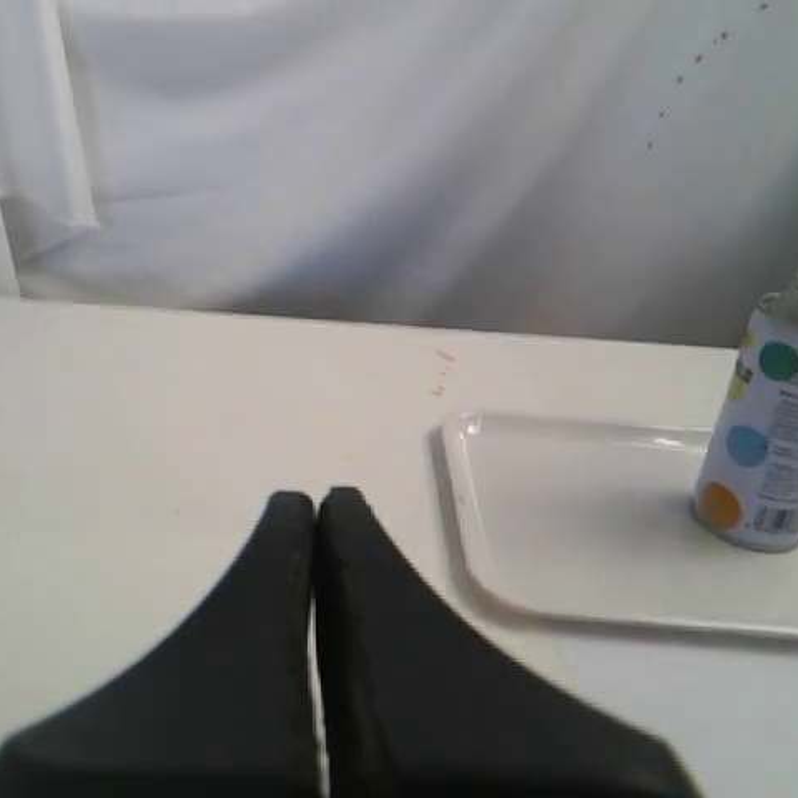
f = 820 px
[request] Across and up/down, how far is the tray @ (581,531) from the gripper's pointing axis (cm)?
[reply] Right 15.6 centimetres; down 18.7 centimetres.
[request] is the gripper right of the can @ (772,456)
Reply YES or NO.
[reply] NO.
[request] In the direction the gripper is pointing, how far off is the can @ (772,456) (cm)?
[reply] 30.1 centimetres.
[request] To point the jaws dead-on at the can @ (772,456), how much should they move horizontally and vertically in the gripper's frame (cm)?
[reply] Right 24.9 centimetres; down 13.3 centimetres.
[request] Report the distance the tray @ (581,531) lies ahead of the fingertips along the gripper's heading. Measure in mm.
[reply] 312 millimetres.
